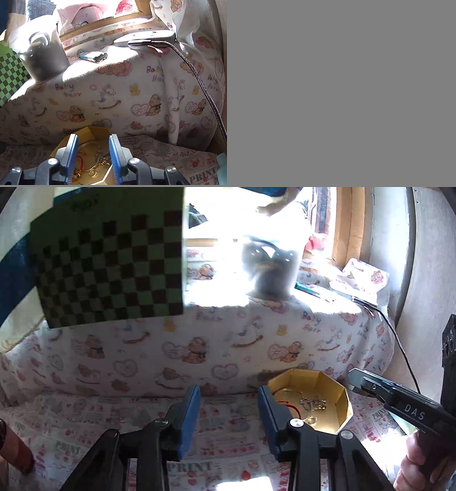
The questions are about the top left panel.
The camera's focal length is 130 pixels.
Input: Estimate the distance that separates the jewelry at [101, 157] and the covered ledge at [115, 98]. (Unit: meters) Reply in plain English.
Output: The estimated distance from the covered ledge at [115, 98] to the jewelry at [101, 157] is 0.101 m.
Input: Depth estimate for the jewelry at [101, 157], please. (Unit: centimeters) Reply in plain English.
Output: The z-distance from the camera to the jewelry at [101, 157] is 18.5 cm.
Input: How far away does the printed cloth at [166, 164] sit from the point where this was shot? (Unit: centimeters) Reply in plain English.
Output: The z-distance from the camera to the printed cloth at [166, 164] is 16.3 cm.
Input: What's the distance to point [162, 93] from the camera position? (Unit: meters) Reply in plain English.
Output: The distance between the lens and point [162, 93] is 0.177 m.
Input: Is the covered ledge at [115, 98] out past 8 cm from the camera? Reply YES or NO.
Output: YES
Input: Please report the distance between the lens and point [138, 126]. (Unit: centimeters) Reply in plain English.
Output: Point [138, 126] appears at a camera distance of 20.9 cm.
